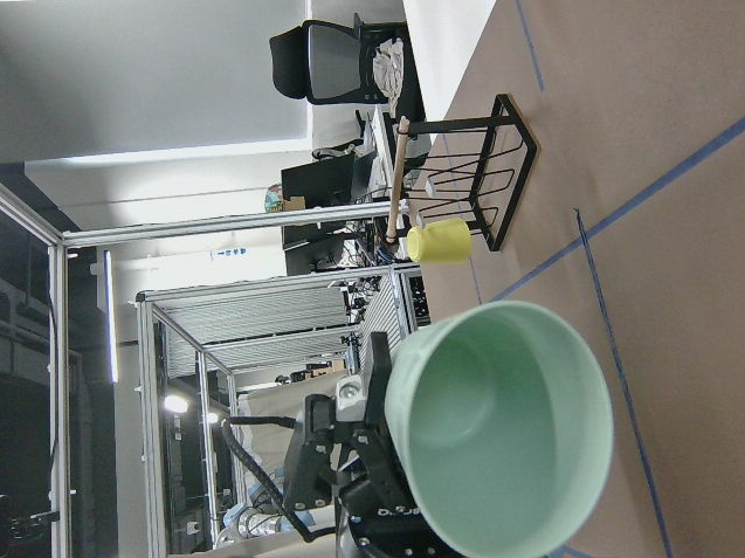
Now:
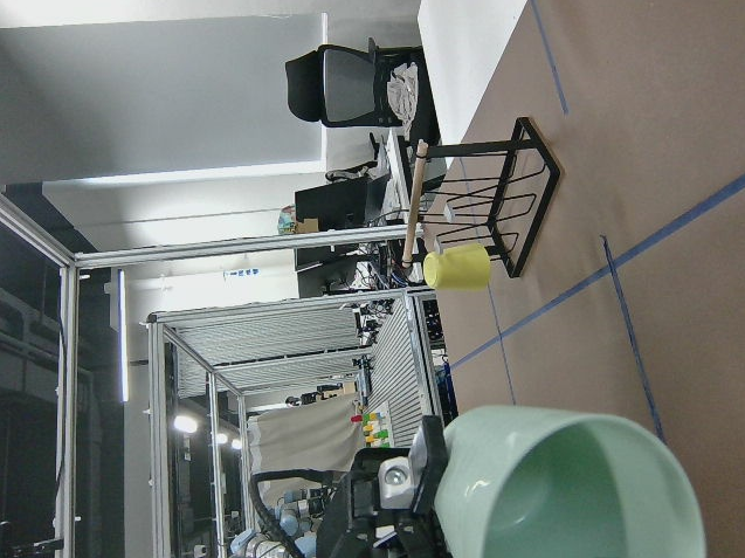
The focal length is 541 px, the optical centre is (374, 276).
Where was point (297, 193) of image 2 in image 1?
[284, 171]
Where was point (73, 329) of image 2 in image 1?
[62, 307]
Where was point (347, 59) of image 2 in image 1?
[333, 34]
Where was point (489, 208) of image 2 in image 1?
[470, 184]
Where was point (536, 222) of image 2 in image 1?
[514, 197]
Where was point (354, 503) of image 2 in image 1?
moved
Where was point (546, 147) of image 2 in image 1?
[524, 124]
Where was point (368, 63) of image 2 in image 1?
[354, 39]
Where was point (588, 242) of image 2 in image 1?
[563, 215]
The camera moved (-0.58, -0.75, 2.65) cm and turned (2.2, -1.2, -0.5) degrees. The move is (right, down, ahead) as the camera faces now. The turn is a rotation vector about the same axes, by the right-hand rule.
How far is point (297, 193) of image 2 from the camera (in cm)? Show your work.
Match in image 1: (284, 171)
Lens distortion: small
Without the rotation = (284, 171) rotated by (-2.2, 1.2, 0.5) degrees = (297, 192)
Disparity in y = 192 - 193 = -1 px, too small to triangulate
Estimated depth ≈ 223.4 cm
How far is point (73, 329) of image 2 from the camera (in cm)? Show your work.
Match in image 1: (62, 307)
Lens distortion: small
Without the rotation = (62, 307) rotated by (-2.2, 1.2, 0.5) degrees = (76, 325)
Disparity in y = 325 - 329 = -4 px, too small to triangulate
Estimated depth ≈ 129.1 cm
